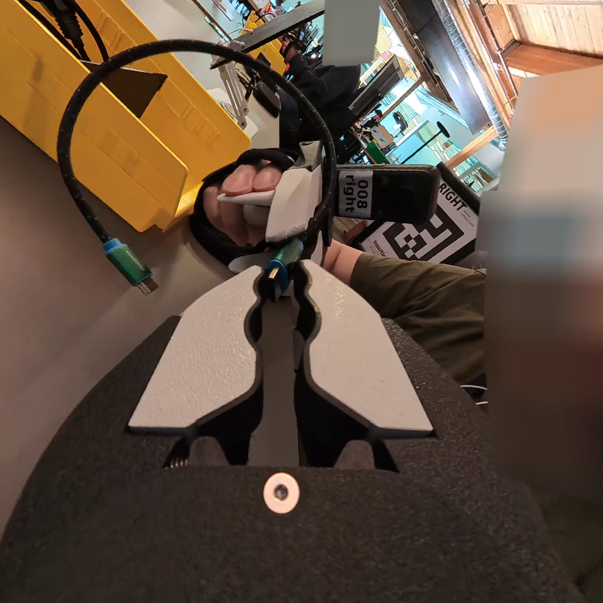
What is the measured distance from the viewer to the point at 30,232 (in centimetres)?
21.8

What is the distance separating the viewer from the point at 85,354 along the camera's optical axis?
0.206 meters

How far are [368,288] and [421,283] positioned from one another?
8.0cm

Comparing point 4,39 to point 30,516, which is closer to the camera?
point 30,516

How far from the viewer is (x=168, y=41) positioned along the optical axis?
0.131 metres

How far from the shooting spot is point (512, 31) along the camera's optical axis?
4492 mm

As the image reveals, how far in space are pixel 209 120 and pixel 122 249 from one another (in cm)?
31.5

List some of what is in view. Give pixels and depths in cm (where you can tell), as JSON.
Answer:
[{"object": "seated person", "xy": [313, 88], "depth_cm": 169.8}, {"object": "black braided HDMI cable", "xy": [177, 46]}, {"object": "marker board", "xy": [427, 236], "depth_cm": 75.8}]

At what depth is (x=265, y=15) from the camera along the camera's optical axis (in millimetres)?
3065

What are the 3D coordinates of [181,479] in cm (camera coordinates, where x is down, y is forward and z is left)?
(3.0, 5.1, 2.1)

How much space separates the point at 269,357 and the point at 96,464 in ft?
0.999

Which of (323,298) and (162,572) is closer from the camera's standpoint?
(162,572)

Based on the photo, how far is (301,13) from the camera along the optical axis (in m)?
0.653

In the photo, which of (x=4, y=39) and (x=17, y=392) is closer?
(x=17, y=392)

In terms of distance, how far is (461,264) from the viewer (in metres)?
0.718

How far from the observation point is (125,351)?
0.752 ft

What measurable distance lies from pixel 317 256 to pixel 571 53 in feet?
20.032

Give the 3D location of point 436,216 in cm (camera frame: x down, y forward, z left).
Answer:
(-21.5, 74.4, -33.2)
